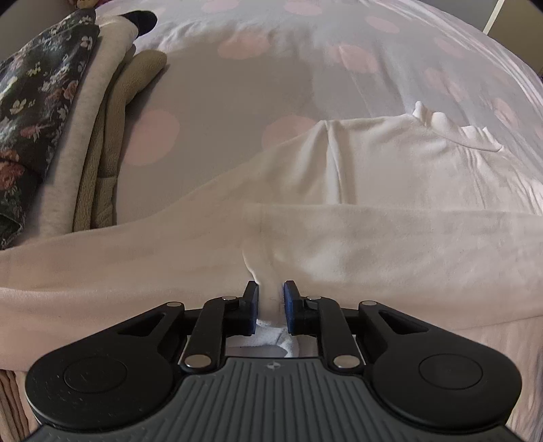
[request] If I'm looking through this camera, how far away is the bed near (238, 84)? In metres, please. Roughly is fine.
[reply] About 0.25 metres.
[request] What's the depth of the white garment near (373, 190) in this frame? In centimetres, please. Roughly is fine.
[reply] Maybe 21 centimetres.
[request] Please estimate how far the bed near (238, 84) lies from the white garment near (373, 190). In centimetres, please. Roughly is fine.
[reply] Somewhere around 18 centimetres.
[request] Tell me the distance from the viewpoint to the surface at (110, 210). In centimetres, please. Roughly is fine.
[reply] It's roughly 19 centimetres from the lens.
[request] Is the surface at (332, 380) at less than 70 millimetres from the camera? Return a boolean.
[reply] True
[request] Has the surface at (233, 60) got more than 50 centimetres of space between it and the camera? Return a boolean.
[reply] False
